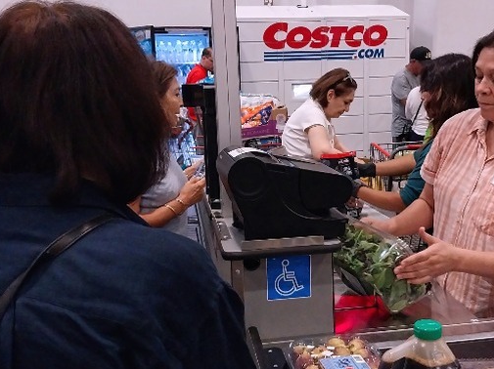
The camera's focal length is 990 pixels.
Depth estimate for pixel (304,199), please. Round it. 10 ft.
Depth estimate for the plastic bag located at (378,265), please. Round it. 10 ft.
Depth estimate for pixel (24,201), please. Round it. 8 ft.
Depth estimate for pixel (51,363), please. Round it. 8 ft.
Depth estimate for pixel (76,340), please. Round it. 8 ft.
